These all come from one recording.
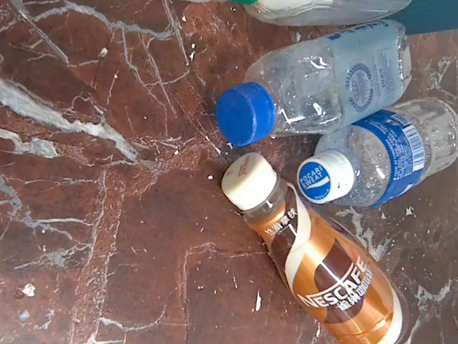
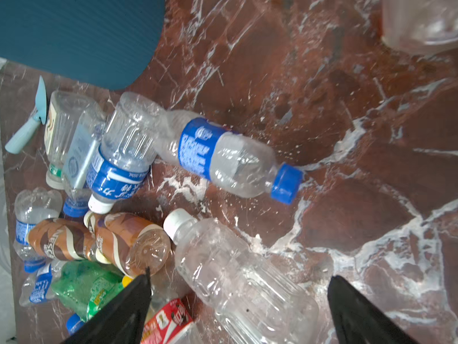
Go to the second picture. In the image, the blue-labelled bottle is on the left.
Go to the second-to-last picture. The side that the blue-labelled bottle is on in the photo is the right.
